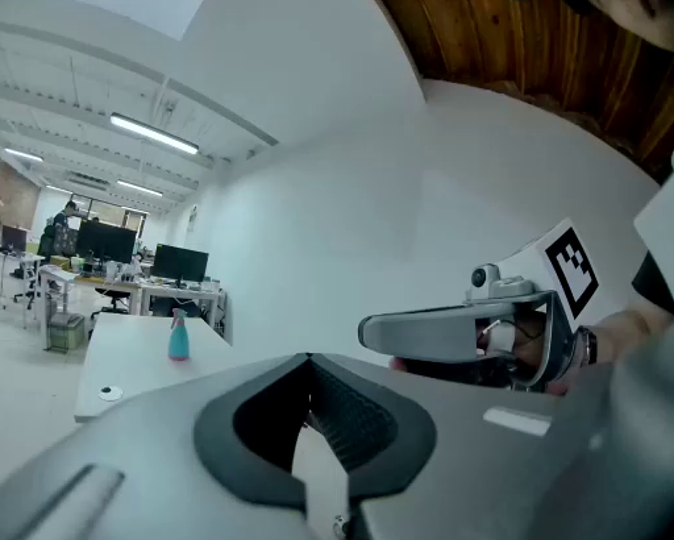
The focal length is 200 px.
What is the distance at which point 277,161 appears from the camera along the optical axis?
197.5 cm

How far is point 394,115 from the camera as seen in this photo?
1256mm

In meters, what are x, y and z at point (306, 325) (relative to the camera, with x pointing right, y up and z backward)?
(-0.226, -0.423, -1.451)

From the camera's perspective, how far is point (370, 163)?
4.351 feet

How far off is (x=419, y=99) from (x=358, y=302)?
1490 mm

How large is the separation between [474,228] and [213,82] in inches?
79.49

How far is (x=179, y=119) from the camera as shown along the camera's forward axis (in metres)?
1.662

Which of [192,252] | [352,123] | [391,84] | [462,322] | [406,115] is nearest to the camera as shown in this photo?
[462,322]

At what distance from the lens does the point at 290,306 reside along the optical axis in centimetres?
156.3

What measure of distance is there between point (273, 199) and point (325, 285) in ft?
3.701

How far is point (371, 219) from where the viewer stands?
4.191 feet

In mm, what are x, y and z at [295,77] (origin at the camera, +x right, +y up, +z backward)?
(-243, 1342, -1006)

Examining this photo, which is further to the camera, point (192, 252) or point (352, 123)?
point (192, 252)

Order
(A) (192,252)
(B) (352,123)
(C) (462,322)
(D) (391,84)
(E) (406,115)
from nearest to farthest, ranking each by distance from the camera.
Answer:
(C) (462,322) → (D) (391,84) → (E) (406,115) → (B) (352,123) → (A) (192,252)

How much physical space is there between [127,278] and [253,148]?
2385 mm

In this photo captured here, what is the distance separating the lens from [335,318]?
1.331 metres

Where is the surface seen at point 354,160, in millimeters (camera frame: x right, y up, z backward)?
(153, 839, -1402)

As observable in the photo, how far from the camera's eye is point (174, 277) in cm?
171.2

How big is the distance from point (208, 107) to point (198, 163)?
162.2cm

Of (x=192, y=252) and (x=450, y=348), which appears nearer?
(x=450, y=348)

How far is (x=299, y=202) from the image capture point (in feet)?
5.475

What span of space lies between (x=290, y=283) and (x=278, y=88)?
1.555 metres
